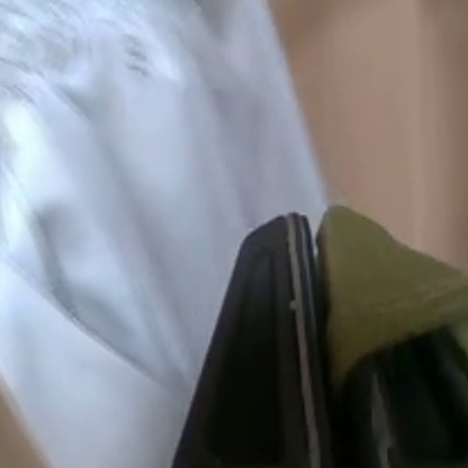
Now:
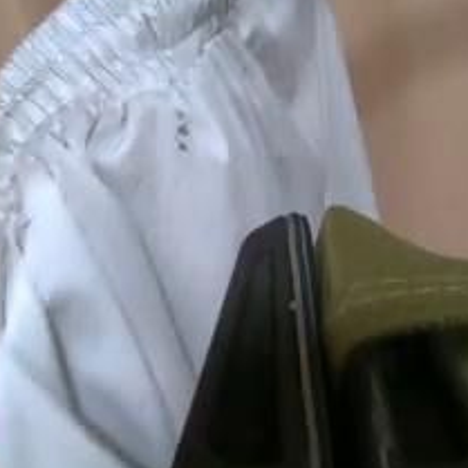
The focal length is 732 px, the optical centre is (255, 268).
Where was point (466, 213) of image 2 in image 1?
[399, 137]
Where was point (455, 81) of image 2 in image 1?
[374, 9]
